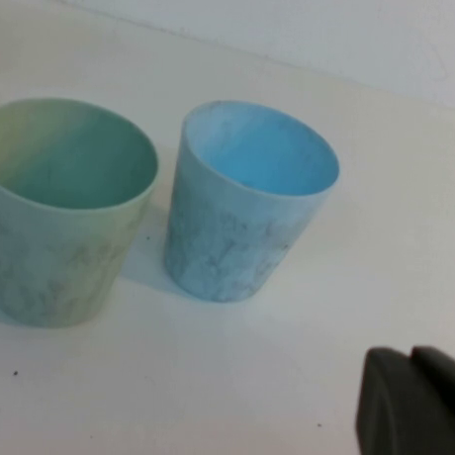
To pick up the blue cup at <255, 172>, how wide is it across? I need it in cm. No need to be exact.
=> 7 cm.
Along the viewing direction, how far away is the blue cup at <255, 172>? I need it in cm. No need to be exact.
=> 33 cm.
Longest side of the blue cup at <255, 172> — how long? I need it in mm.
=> 103 mm.
